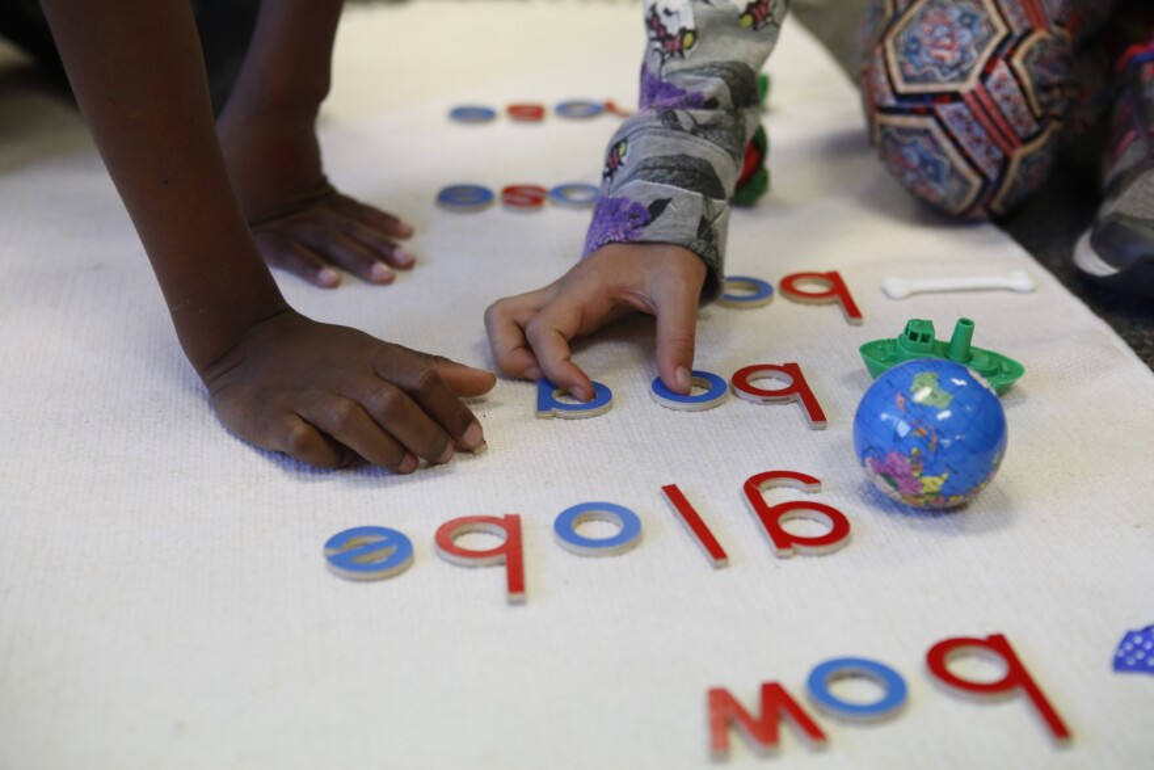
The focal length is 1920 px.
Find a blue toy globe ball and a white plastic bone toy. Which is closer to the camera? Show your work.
Blue toy globe ball: at (930, 433), depth ≈ 61.1 cm
White plastic bone toy: at (956, 283), depth ≈ 80.5 cm
Depths: 61.1 < 80.5
Closer to the camera: blue toy globe ball
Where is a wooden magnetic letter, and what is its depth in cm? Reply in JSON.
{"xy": [998, 686], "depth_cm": 56.4}
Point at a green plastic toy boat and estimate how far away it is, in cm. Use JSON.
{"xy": [939, 349], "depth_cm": 70.9}
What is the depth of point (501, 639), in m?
0.583
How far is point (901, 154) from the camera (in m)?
0.880
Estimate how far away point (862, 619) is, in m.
0.592
